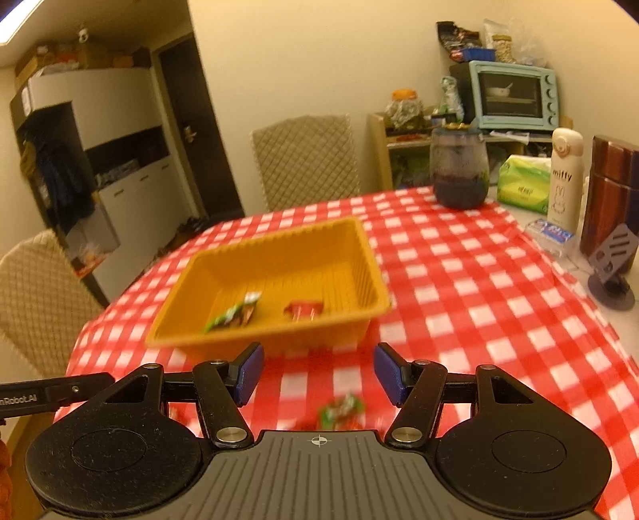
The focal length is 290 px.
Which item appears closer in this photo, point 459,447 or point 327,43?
point 459,447

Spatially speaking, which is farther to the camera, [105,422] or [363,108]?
[363,108]

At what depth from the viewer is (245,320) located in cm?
37.8

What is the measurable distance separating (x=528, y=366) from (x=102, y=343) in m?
0.615

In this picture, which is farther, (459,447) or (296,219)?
(296,219)

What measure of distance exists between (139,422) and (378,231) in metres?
0.516

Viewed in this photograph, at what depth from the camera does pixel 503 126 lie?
0.956 metres

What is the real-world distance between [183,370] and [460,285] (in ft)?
1.229

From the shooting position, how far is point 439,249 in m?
0.448

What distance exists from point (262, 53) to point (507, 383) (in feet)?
5.144

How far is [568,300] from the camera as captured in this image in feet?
0.928

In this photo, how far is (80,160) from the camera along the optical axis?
5.278 ft

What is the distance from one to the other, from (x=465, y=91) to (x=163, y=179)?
2804mm

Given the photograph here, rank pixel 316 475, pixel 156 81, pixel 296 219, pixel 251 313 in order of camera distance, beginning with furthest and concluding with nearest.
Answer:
pixel 156 81 → pixel 296 219 → pixel 251 313 → pixel 316 475

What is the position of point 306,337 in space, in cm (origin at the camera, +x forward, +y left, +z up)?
(30.6, 1.3, -6.3)

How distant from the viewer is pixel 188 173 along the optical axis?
9.881ft

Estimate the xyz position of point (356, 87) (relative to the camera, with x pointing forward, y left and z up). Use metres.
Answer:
(1.200, -0.179, 0.894)

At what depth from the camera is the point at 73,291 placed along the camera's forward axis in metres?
0.806

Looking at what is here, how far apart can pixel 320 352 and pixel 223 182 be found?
319.7cm

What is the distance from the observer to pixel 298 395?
0.927 feet

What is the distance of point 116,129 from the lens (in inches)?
76.56

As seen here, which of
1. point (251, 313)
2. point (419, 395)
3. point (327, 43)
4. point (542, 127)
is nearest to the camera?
point (419, 395)

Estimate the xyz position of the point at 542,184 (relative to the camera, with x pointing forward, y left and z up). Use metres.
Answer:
(0.459, -0.452, 0.186)
